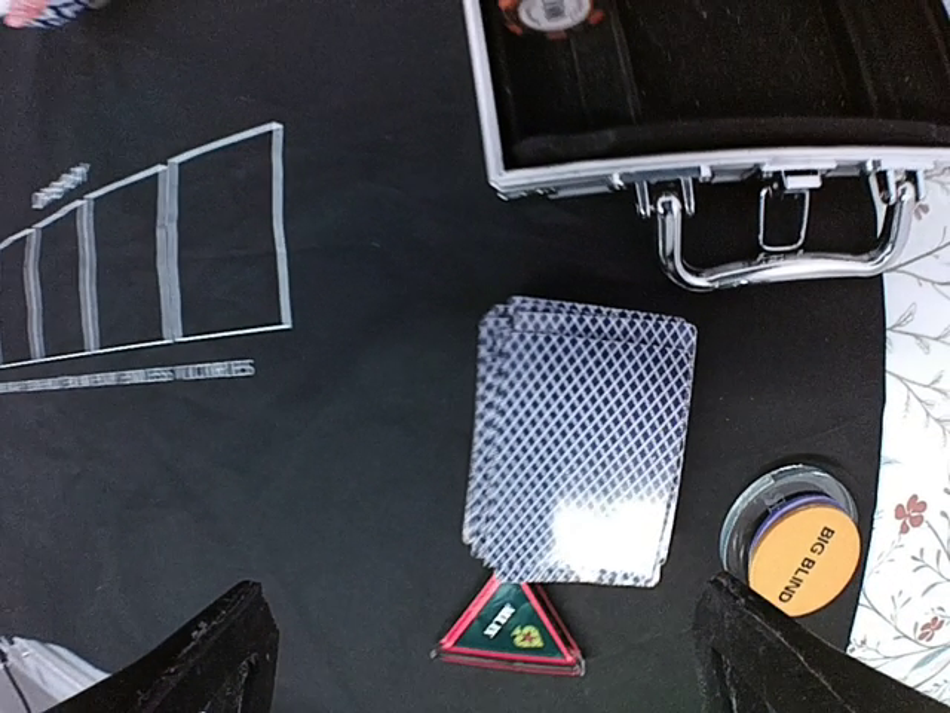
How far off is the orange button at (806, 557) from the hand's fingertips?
Close to 14.1 cm.

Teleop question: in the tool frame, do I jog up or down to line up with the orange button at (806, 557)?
Shift down.

